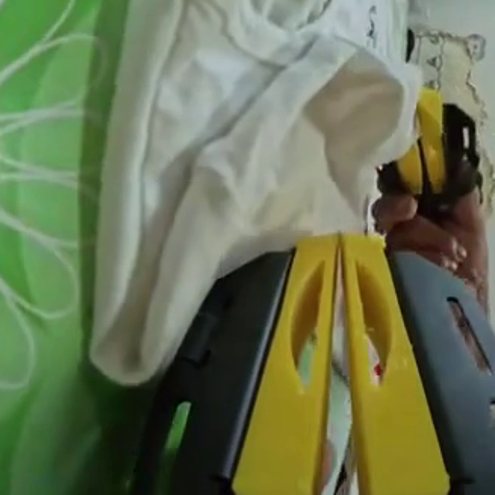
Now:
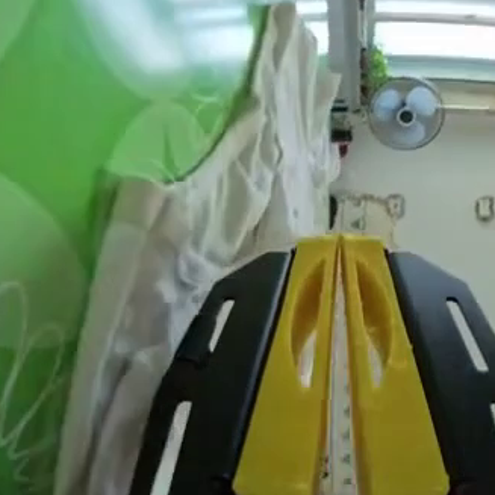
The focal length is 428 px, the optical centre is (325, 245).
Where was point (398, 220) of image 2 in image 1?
[477, 61]
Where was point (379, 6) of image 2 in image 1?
out of view
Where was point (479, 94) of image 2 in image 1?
out of view
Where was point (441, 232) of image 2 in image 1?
out of view
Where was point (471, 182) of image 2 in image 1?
out of view
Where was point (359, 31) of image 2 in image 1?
out of view
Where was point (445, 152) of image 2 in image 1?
out of view
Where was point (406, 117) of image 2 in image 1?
out of view
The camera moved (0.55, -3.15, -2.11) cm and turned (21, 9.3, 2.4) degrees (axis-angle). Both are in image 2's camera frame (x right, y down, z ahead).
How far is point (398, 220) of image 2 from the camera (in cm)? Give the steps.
In image 1: (477, 61)
Lens distortion: too large to triangulate
Estimated depth ≈ 272.9 cm
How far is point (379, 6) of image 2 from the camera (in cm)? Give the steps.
In image 1: out of view, so can't triangulate
Estimated depth ≈ 214.7 cm
